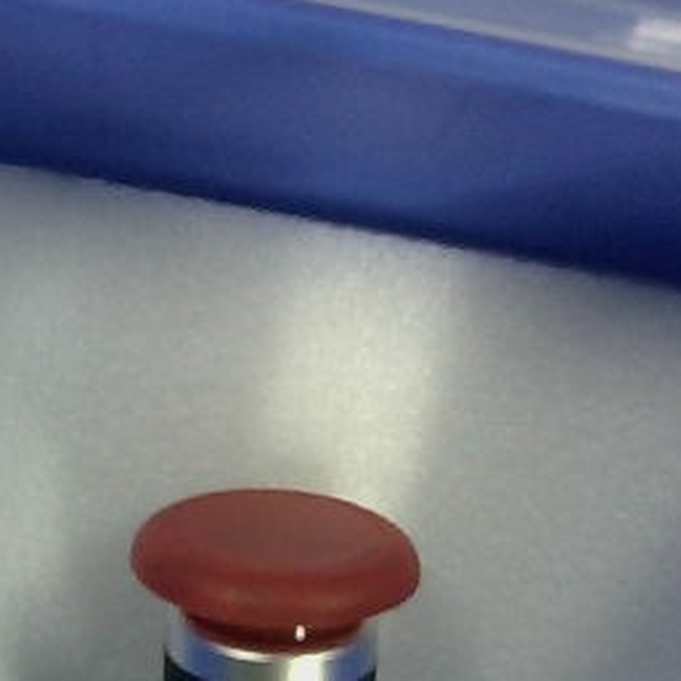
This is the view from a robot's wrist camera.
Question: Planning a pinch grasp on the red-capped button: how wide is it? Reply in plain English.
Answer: A grasp on the red-capped button requires a jaw opening of about 3.9 cm.

